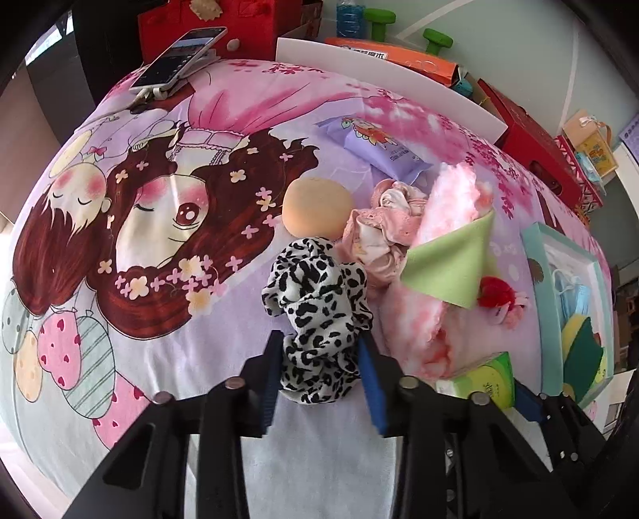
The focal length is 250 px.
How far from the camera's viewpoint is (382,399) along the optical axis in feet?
0.239

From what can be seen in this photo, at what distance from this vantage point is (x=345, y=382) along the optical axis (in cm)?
11.7

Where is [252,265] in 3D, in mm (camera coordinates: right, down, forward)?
(-40, -6, 147)

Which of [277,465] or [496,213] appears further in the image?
[496,213]

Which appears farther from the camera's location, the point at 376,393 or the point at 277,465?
the point at 277,465

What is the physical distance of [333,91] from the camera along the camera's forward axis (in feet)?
0.780

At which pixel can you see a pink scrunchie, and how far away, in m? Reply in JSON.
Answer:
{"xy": [383, 224], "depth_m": 0.140}

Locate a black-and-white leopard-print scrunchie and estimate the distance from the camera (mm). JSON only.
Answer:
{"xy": [316, 288], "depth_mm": 112}

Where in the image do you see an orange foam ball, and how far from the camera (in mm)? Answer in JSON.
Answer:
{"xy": [316, 208], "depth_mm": 152}

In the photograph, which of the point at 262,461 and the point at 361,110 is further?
the point at 361,110

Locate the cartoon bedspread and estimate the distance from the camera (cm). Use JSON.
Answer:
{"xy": [160, 200], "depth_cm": 15.1}

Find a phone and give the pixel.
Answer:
(180, 56)

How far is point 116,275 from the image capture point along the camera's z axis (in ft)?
0.420

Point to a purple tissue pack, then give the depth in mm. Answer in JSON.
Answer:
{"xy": [380, 148], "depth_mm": 179}

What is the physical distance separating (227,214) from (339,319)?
10.5 cm

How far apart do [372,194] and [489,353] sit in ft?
0.532

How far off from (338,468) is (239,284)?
12.9 cm

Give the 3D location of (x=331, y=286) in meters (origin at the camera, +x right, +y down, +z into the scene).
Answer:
(0.006, 0.005, 0.111)

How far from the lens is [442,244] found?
10.5 centimetres

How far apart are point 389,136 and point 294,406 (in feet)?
0.761

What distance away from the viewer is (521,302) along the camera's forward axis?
0.153 meters

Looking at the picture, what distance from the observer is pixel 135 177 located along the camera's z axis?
150 millimetres

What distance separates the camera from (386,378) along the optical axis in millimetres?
83
